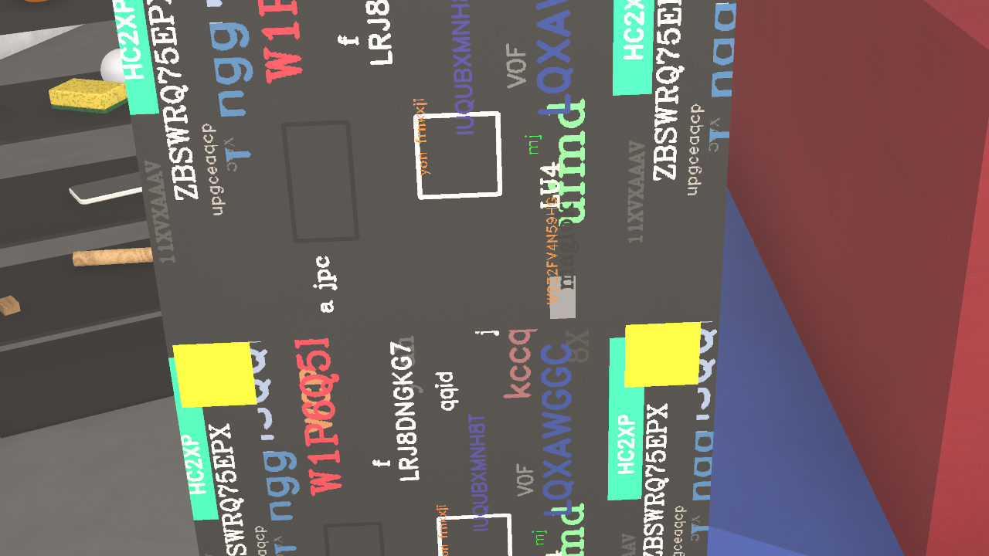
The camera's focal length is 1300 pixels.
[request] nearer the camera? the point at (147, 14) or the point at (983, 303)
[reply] the point at (147, 14)
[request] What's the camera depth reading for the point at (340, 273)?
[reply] 20.6 cm
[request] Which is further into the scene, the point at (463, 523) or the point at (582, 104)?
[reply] the point at (463, 523)
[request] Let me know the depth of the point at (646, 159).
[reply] 20.0 cm
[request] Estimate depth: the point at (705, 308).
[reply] 21.1 cm
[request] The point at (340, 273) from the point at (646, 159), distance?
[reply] 5.1 cm
